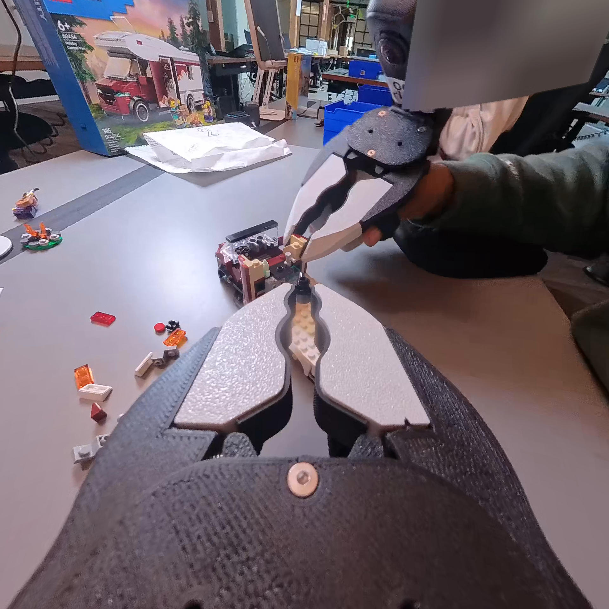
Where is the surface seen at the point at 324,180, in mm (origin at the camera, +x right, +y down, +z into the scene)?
(17, -108, 223)

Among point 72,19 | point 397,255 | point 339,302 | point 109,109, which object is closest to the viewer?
point 339,302

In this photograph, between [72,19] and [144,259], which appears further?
[72,19]

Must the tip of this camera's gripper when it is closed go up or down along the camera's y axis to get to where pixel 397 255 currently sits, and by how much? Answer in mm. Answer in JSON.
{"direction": "up", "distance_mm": 52}

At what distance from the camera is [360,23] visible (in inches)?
191.46

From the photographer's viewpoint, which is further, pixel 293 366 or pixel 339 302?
pixel 293 366

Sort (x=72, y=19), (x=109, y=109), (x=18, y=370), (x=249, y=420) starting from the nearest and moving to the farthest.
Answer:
(x=249, y=420) < (x=18, y=370) < (x=72, y=19) < (x=109, y=109)

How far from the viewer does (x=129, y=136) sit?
0.474m

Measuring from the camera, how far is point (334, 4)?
194.02 inches

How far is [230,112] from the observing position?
742mm

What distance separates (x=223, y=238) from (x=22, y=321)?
191 mm

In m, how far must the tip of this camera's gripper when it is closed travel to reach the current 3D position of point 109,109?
0.545

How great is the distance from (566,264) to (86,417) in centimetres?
251.2

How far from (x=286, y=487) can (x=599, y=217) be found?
0.406m

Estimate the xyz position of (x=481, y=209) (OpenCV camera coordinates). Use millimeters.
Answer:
(186, -100, 268)

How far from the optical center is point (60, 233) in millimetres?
280

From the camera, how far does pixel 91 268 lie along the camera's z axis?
0.254 m

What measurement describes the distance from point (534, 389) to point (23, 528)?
327 mm

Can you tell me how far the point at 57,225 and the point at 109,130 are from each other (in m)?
0.262

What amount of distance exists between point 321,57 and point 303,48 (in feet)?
1.471

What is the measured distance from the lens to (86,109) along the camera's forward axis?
41.7 centimetres

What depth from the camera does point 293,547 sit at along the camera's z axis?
4.1 centimetres

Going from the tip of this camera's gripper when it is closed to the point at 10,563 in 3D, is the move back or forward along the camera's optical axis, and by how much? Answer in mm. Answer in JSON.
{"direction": "back", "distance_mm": 31}

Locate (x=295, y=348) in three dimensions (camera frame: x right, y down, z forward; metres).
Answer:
(-0.006, 0.032, 0.189)

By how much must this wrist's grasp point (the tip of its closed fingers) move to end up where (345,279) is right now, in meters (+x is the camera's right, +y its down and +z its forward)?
(0.045, -0.018, 0.134)

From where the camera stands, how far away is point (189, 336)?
8.17 inches

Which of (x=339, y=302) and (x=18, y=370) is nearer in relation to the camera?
(x=339, y=302)
